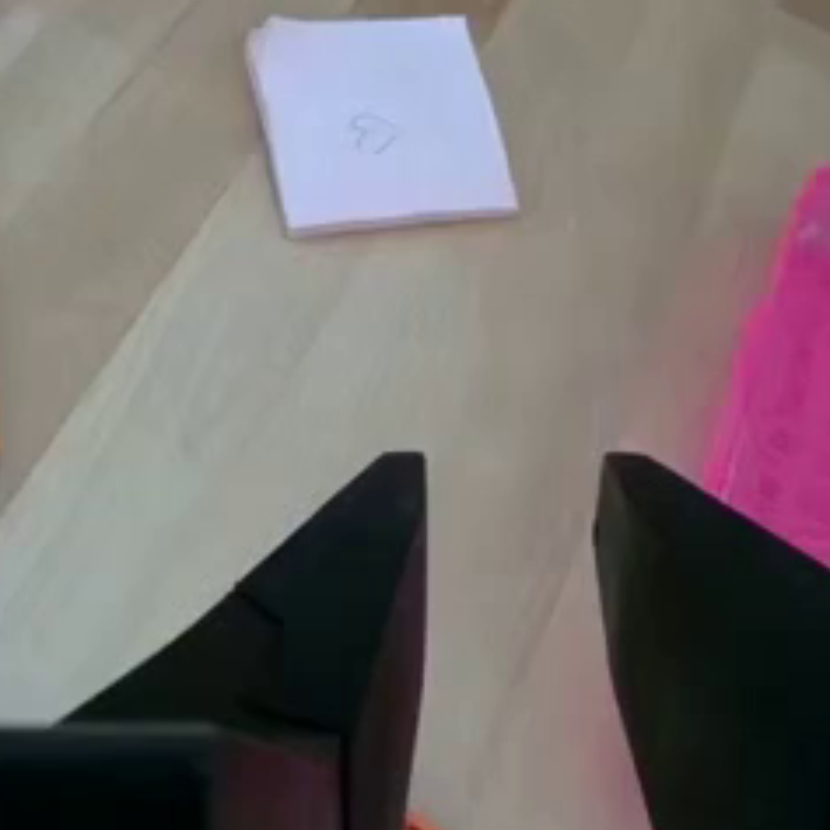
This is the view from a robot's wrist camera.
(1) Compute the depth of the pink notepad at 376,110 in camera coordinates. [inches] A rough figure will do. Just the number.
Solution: 15
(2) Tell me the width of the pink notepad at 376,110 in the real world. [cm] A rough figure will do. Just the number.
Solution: 8
